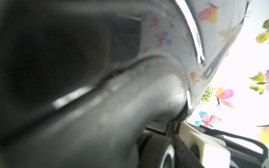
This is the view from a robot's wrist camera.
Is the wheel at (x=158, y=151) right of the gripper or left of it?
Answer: right
